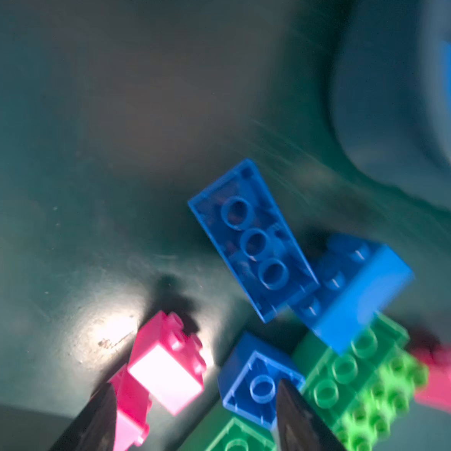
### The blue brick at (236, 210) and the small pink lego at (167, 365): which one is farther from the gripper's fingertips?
the blue brick

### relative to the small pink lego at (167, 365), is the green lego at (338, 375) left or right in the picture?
right

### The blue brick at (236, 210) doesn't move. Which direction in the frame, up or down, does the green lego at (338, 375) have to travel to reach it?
up

